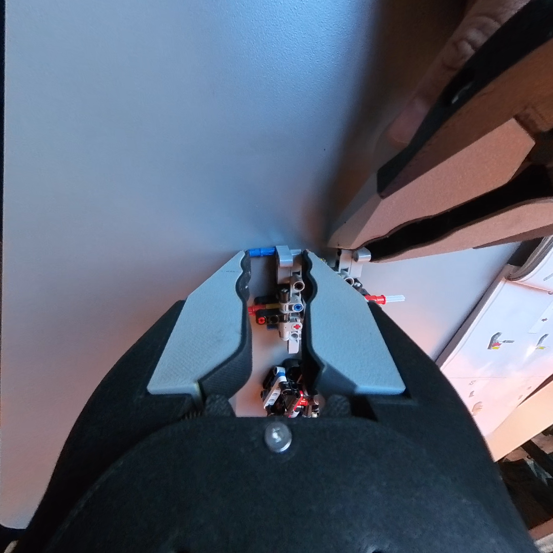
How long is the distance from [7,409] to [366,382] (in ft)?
0.88

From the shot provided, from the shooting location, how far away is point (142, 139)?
0.376 feet

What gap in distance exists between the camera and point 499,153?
7.0 centimetres

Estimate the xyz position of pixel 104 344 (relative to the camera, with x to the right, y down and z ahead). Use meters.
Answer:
(-0.123, 0.049, 0.166)

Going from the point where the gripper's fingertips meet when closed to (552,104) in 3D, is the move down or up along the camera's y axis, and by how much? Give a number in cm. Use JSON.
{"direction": "up", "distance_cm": 2.8}

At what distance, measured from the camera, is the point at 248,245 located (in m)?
0.15

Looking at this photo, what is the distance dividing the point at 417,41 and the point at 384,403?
0.17 meters

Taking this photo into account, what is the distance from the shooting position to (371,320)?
8.6cm

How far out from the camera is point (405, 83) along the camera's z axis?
0.12 m

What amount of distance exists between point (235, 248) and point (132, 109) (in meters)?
0.08

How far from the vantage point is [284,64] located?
111 mm

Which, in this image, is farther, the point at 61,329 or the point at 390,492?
the point at 61,329

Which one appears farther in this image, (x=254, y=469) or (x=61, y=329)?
(x=61, y=329)

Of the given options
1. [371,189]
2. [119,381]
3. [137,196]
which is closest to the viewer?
[119,381]

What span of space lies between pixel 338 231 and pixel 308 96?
7.0cm

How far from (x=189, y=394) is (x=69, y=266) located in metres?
0.13

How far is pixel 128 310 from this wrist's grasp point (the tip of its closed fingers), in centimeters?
10.7

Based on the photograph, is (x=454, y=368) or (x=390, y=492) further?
(x=454, y=368)

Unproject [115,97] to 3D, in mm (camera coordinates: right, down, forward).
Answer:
(-73, -81, 105)

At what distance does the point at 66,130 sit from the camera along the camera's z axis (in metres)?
0.11

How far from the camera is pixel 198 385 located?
2.50 inches

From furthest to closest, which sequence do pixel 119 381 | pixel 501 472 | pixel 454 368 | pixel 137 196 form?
pixel 501 472, pixel 454 368, pixel 137 196, pixel 119 381

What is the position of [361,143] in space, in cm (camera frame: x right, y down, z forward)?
(4.9, -7.7, 13.4)

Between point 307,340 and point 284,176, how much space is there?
0.10 metres

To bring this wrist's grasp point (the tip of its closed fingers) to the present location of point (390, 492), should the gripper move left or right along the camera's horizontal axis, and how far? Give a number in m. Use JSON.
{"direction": "right", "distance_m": 0.021}

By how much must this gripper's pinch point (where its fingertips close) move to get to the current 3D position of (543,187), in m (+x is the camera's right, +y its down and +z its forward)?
(0.097, -0.018, -0.069)

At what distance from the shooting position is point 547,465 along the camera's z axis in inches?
50.31
